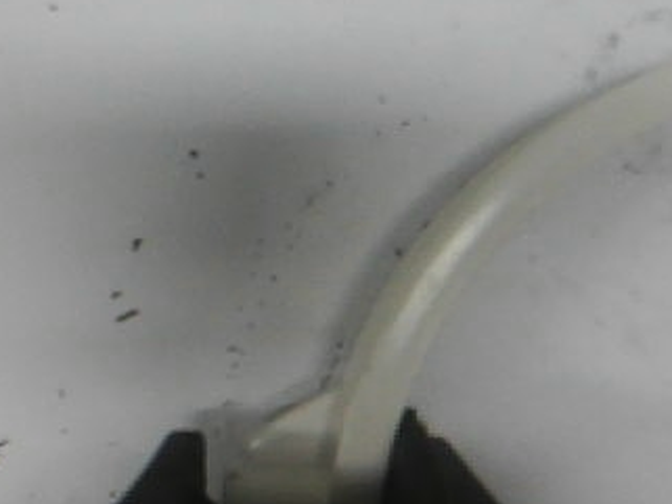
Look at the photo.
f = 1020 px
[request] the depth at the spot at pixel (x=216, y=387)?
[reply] 5.1 inches
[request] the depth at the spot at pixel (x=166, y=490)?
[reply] 4.1 inches
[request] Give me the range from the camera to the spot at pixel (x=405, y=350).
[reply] 4.8 inches
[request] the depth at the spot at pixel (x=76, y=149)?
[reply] 5.1 inches
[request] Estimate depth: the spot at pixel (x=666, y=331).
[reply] 5.2 inches
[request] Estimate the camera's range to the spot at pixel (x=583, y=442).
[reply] 5.2 inches
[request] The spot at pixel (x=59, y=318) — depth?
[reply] 5.1 inches
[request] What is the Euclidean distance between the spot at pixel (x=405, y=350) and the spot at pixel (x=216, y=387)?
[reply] 1.0 inches
